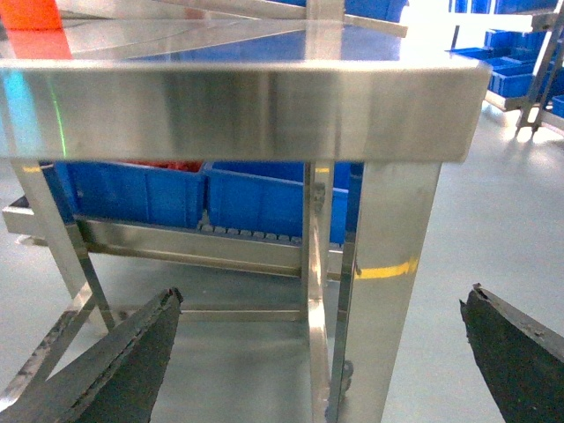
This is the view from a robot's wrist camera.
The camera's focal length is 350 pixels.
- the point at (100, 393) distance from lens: 6.9 cm.
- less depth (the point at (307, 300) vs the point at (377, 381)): The point at (377, 381).
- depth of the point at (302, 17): 72.8 cm.
